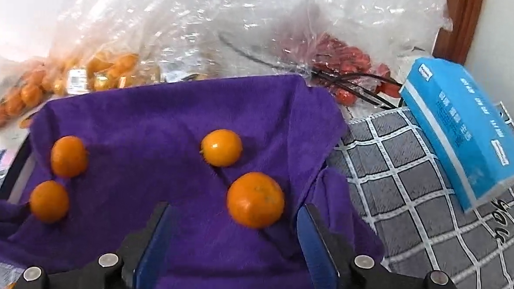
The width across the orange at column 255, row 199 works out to 42 mm.
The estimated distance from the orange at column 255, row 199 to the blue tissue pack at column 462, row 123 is 194 mm.
